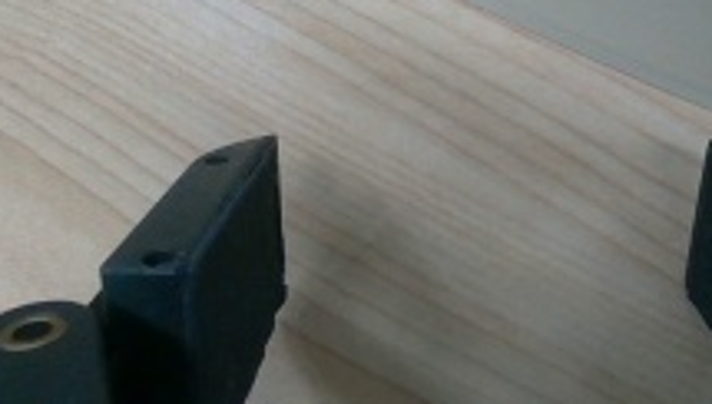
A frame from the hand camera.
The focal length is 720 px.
Question: How far is pixel (558, 11) from pixel (326, 210)?
A: 52 mm
B: 12 mm
C: 25 mm
D: 107 mm
Answer: A

Question: Tell me the distance between the camera and pixel (663, 256).
A: 109 mm
B: 324 mm
C: 560 mm
D: 188 mm
Answer: A

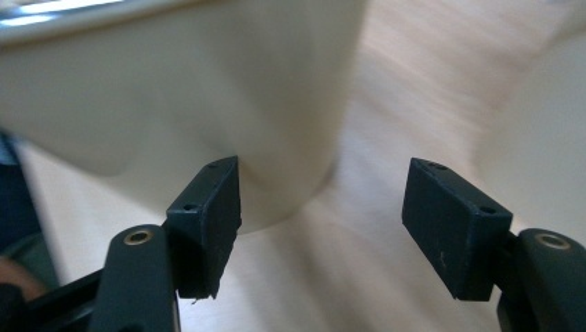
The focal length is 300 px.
Question: How far is pixel (424, 57) from pixel (234, 192)?
A: 197 mm
B: 122 mm
C: 318 mm
Answer: A

Question: Tell me the distance between the camera and pixel (234, 192).
A: 44 mm
B: 93 mm
Answer: B

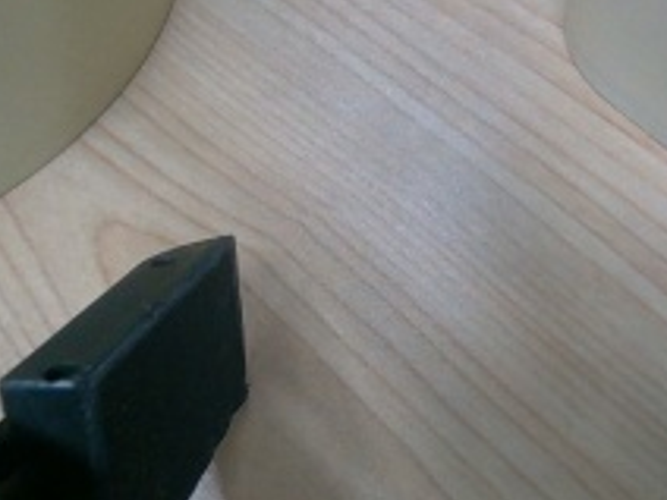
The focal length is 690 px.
Question: How far is pixel (473, 246) from pixel (646, 422)?
A: 38 mm
B: 78 mm
C: 19 mm
Answer: A

Question: Tell me the distance between the camera and pixel (460, 199).
A: 41 mm
B: 116 mm
C: 69 mm
Answer: B

